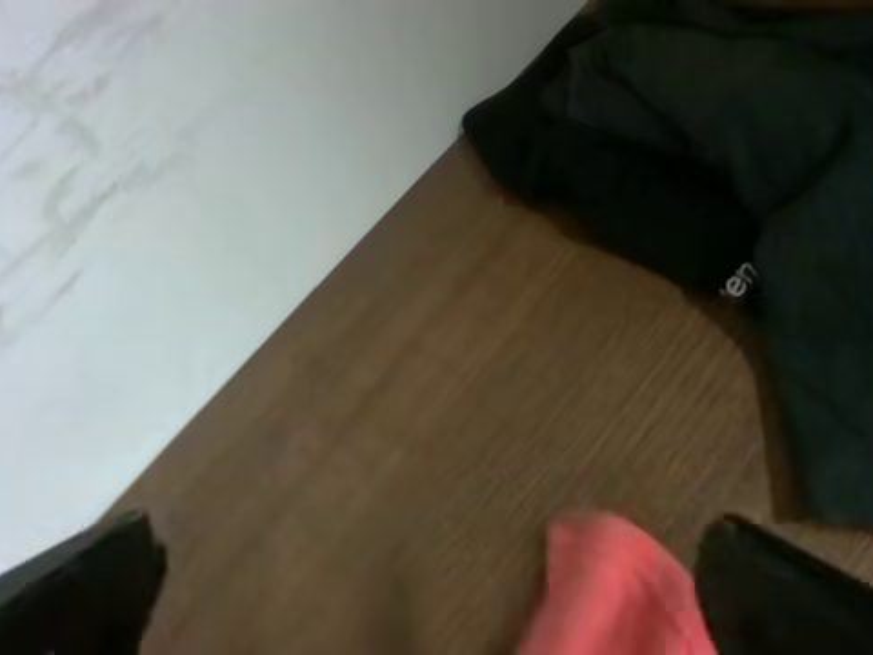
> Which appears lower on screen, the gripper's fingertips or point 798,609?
Point 798,609
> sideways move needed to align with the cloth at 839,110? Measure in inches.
6.8 in to the right
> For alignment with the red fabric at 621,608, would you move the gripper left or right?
Right
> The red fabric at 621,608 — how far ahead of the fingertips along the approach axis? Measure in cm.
8.0 cm
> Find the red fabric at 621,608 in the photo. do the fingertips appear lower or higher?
Higher
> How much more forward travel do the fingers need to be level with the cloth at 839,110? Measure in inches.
7.6 in
